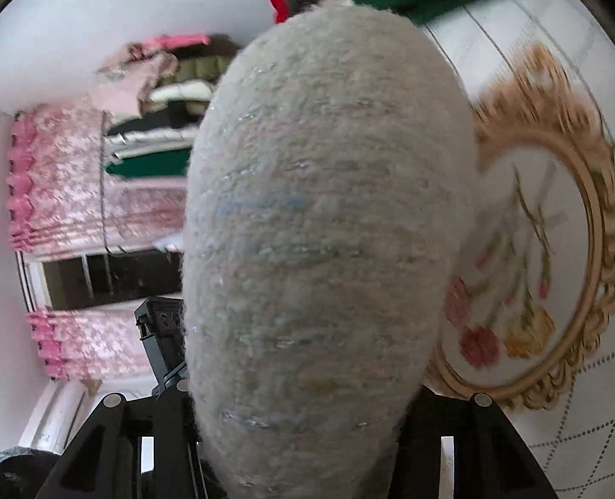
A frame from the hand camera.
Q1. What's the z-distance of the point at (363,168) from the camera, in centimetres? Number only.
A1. 5.2

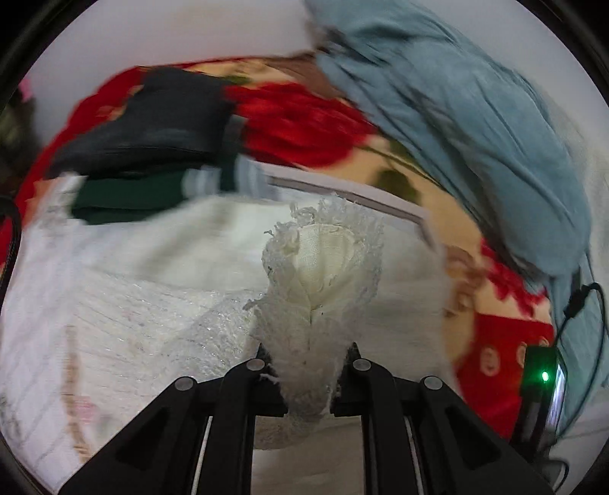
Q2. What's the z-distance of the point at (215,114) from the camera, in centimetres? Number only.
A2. 28.7

